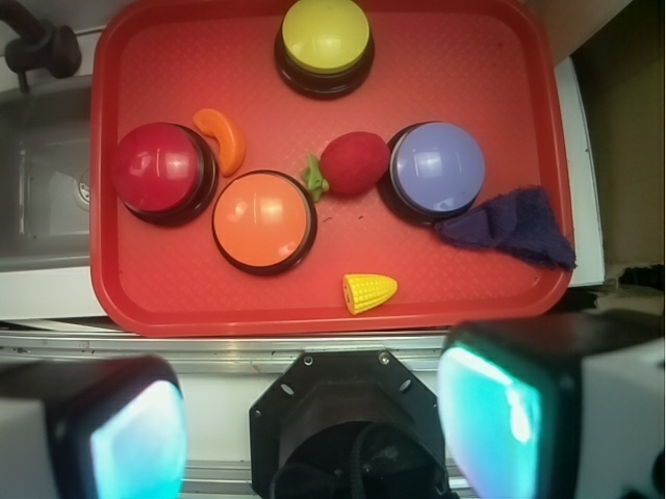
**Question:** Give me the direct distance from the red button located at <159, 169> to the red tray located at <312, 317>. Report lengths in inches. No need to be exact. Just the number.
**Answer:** 7

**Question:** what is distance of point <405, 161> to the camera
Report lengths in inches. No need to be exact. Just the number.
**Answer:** 10

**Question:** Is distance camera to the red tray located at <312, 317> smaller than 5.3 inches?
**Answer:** No.

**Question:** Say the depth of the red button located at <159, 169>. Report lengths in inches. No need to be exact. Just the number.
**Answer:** 10

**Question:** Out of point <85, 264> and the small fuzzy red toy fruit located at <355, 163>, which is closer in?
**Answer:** small fuzzy red toy fruit located at <355, 163>

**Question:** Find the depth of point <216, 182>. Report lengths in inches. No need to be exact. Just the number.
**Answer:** 11

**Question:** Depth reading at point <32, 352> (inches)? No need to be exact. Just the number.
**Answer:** 11

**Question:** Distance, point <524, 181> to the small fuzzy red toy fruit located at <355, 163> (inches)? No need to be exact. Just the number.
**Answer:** 7

